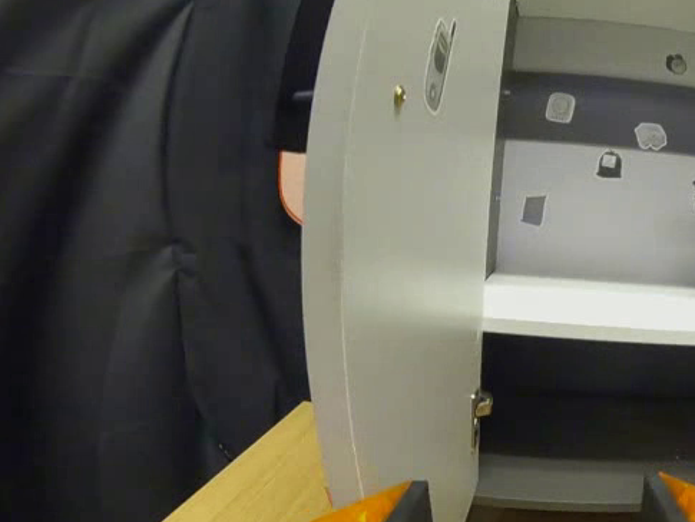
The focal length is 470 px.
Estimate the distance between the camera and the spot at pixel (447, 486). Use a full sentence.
The spot at pixel (447, 486) appears at a camera distance of 28.1 centimeters.
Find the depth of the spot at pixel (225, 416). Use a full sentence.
Looking through the camera, the spot at pixel (225, 416) is about 104.7 centimeters away.
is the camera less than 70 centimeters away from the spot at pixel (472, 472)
Yes.
